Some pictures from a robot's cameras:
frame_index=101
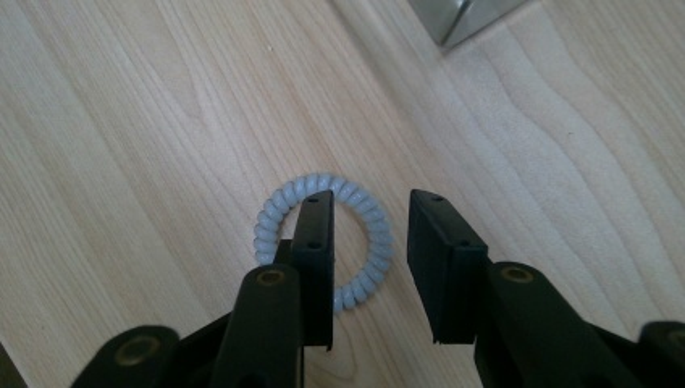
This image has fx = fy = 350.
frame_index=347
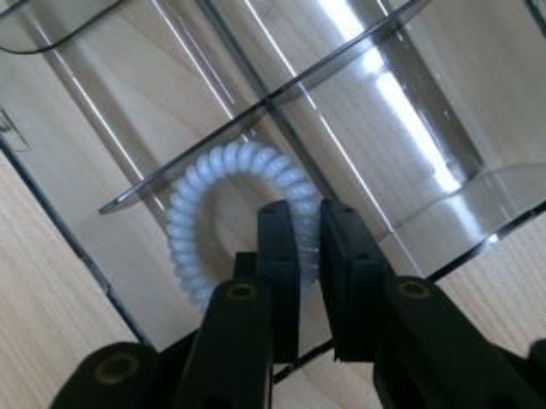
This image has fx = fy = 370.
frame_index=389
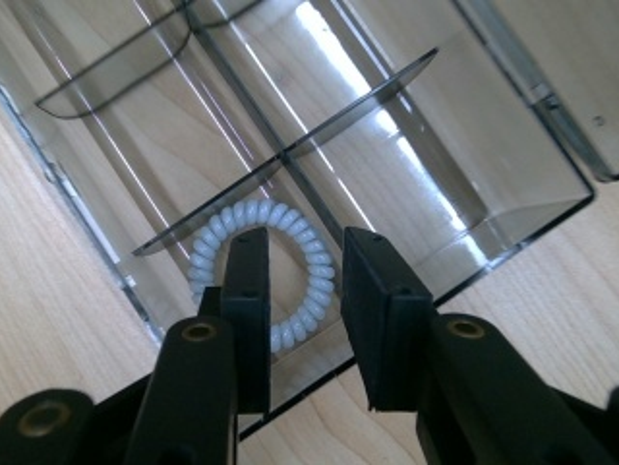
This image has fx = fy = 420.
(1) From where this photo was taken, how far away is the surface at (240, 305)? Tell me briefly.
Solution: 7.2 cm or so.
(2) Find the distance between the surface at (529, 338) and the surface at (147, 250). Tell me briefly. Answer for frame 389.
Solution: About 14.5 cm apart.
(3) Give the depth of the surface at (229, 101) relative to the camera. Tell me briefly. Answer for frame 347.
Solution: Roughly 12.9 cm from the viewpoint.
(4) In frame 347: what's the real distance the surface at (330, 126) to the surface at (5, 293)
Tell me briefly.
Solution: ~13.2 cm
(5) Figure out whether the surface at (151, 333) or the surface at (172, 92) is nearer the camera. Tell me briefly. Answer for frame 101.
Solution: That would be the surface at (151, 333).
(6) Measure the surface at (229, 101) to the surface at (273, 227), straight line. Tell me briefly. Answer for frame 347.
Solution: I get 6.2 cm.
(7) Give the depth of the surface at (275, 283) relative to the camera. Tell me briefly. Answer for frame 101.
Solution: Its depth is about 6.8 cm.
